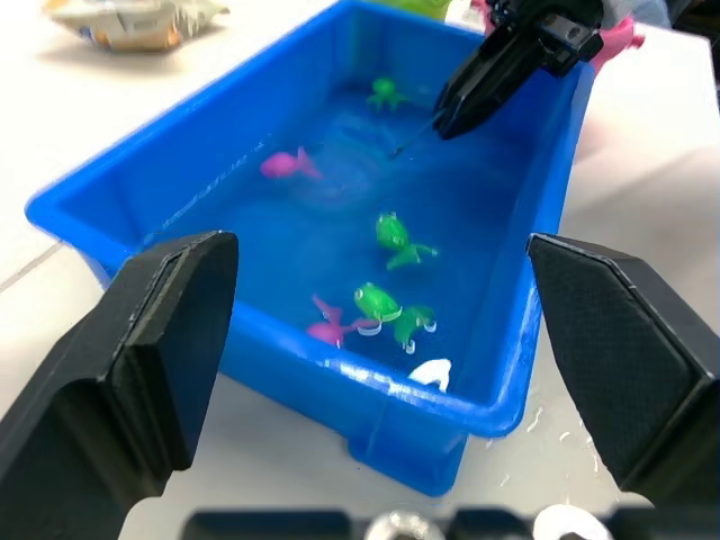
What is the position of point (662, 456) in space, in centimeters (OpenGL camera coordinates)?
(4.3, -2.7, -6.2)

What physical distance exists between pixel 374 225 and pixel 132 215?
0.428ft

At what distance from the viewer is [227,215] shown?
262mm

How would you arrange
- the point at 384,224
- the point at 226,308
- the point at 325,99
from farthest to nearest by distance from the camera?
the point at 325,99, the point at 384,224, the point at 226,308

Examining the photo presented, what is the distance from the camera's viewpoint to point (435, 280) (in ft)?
0.79

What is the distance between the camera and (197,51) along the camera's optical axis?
45.2 centimetres

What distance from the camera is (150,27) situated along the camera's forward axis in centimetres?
39.8

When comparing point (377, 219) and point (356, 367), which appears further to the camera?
point (377, 219)

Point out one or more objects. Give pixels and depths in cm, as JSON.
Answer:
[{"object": "fish", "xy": [394, 233], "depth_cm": 25.0}]

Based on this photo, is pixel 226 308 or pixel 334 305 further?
pixel 334 305

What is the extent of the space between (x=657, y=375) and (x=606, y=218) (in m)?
0.29

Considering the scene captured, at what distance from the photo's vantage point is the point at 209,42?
1.531 ft

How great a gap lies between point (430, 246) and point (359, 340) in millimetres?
77

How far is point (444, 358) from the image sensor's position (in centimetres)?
20.9

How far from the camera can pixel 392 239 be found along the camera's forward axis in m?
0.25

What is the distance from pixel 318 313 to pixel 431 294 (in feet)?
0.20

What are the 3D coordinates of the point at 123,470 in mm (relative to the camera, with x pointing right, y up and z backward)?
(-33, -28, -61)

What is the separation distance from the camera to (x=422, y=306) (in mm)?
226
